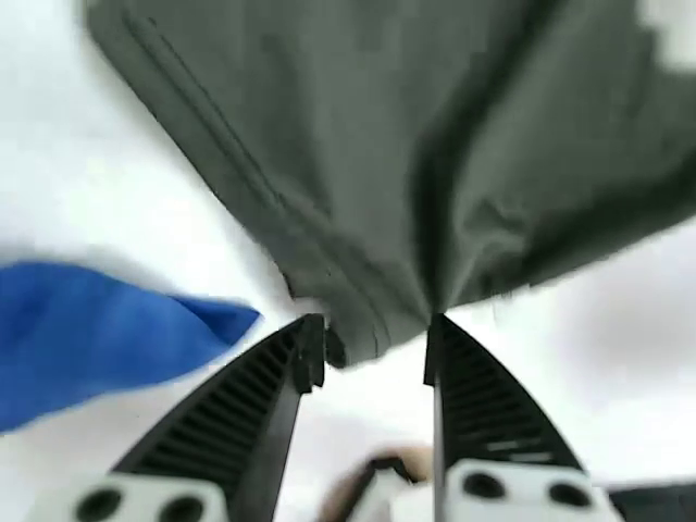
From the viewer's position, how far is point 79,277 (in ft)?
0.637

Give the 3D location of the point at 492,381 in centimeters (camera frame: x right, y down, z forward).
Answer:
(3.1, 2.6, 10.0)

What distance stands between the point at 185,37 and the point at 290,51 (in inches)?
1.32

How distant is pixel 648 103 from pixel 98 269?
8.45 inches

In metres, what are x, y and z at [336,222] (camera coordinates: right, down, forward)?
(0.000, -0.012, 0.184)

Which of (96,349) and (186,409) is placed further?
(96,349)

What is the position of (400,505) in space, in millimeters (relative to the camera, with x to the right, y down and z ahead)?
(31, 119, 235)

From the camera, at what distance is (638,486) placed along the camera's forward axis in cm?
28.9

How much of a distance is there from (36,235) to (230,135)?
9.0 centimetres

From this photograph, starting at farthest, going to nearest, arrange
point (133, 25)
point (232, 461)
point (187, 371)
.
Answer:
point (187, 371) > point (133, 25) > point (232, 461)

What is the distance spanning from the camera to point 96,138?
0.576 feet

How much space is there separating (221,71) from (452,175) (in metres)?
0.088

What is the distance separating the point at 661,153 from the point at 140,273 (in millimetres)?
203

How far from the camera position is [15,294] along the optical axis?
0.628ft

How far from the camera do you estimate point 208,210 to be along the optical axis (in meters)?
0.189

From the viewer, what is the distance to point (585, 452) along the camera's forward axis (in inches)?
10.61

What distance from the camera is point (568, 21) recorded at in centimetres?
16.0

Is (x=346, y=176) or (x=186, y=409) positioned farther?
(x=346, y=176)

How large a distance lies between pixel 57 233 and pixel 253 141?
8.8cm

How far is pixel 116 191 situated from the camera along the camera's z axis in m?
0.186

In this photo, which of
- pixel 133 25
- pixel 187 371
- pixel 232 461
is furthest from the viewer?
pixel 187 371

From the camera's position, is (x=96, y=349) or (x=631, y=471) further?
(x=631, y=471)

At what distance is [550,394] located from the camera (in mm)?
242
